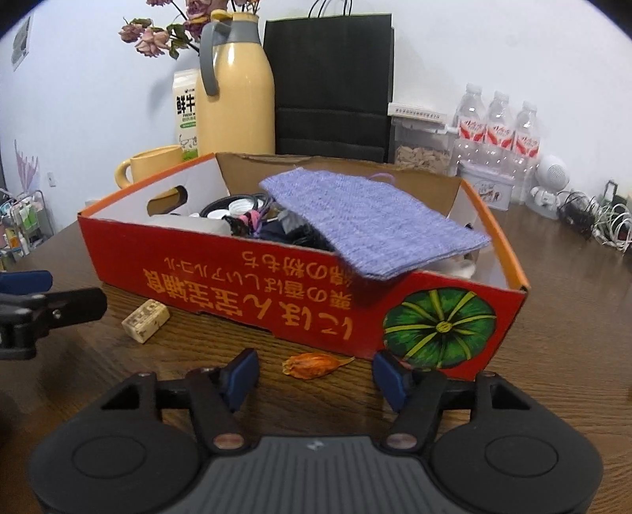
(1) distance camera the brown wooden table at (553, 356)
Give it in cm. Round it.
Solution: 17 cm
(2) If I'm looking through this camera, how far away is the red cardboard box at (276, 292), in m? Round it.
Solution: 0.16 m
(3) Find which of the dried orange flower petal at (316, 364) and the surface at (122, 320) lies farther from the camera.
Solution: the surface at (122, 320)
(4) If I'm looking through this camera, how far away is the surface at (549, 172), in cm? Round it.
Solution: 42 cm
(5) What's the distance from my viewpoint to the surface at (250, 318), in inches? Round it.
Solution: 7 in
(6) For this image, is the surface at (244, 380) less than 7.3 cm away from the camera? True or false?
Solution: false
